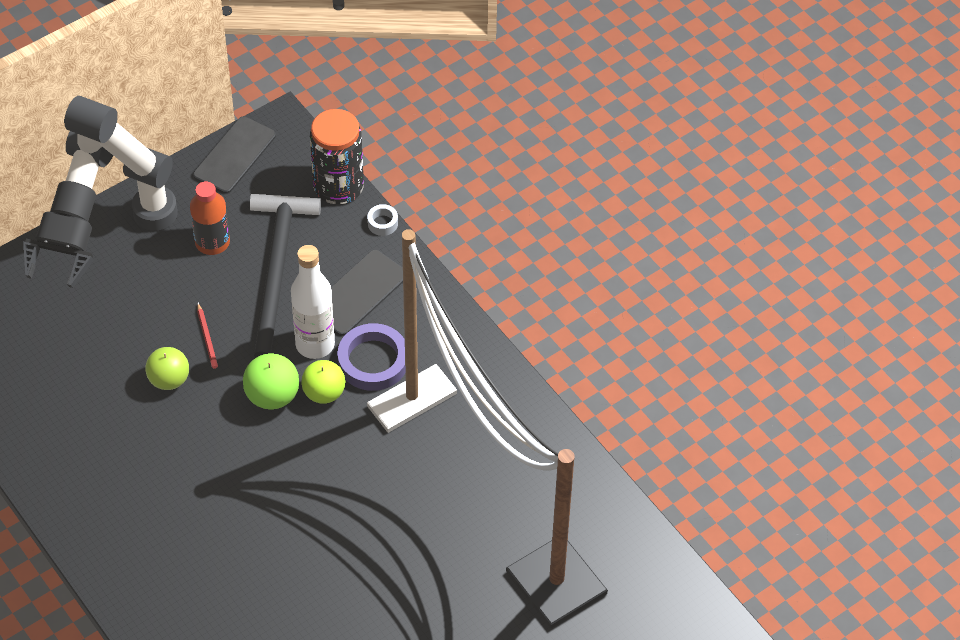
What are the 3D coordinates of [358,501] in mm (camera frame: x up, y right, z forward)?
(-266, -178, 3569)

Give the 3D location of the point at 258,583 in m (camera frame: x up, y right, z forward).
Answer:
(-0.377, -0.317, 3.490)

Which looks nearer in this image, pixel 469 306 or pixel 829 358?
pixel 469 306

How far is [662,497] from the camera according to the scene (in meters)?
4.33

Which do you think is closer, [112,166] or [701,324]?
[112,166]

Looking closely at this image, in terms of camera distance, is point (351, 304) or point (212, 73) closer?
point (351, 304)

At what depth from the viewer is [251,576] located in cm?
349.6

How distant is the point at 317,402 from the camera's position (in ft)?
11.95

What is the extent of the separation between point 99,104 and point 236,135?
1.582ft

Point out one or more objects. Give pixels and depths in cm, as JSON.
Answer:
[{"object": "phone", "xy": [363, 289], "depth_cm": 377.5}, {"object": "hammer", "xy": [277, 257], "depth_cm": 378.6}]

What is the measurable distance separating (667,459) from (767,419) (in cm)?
20.4

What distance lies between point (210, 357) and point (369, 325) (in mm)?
246

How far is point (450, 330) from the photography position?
336.0 cm

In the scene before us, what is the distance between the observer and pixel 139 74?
411.4 cm

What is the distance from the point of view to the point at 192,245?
3.83m

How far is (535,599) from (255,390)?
52.4cm

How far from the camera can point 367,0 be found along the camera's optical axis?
16.307ft

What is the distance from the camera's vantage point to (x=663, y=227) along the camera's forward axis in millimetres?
4672
